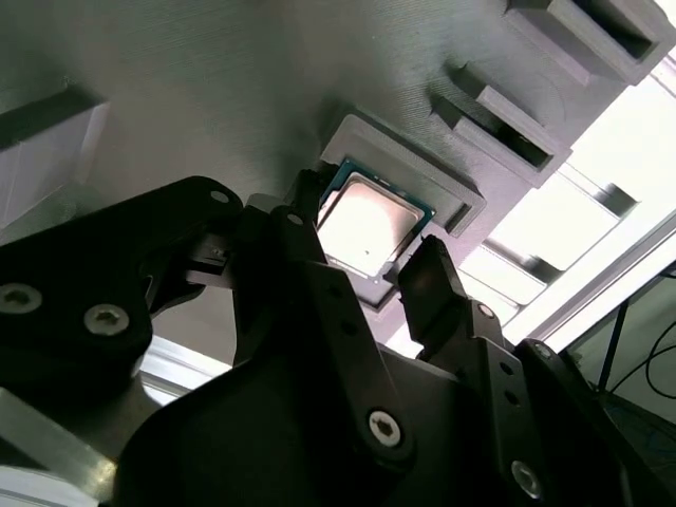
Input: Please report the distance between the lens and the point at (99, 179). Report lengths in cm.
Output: about 15.2 centimeters
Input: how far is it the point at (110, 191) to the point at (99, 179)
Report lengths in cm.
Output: about 0.6 centimeters
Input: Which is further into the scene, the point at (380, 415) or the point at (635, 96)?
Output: the point at (635, 96)
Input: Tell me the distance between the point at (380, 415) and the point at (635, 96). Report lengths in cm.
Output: about 14.8 centimeters
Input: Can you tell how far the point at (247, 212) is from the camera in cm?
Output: about 11.4 centimeters
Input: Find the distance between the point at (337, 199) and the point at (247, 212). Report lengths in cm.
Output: about 3.8 centimeters
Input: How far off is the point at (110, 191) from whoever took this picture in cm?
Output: about 15.4 centimeters
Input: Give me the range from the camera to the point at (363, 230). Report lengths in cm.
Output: about 14.8 centimeters
